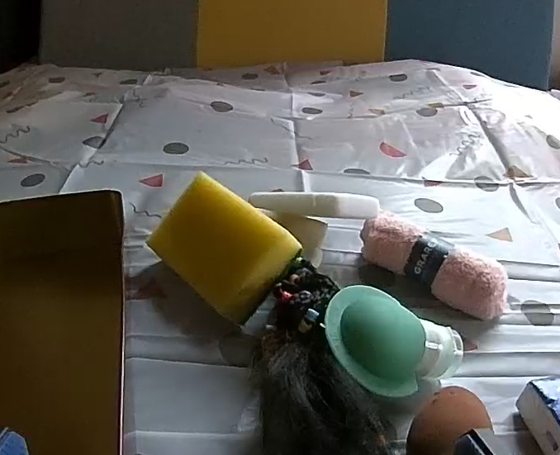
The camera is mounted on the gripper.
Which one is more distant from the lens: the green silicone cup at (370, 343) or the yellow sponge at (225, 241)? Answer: the yellow sponge
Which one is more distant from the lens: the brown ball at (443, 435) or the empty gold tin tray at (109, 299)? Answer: the empty gold tin tray
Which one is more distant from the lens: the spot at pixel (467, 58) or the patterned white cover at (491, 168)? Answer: the spot at pixel (467, 58)
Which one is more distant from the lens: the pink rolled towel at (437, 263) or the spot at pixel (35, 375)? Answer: the pink rolled towel at (437, 263)
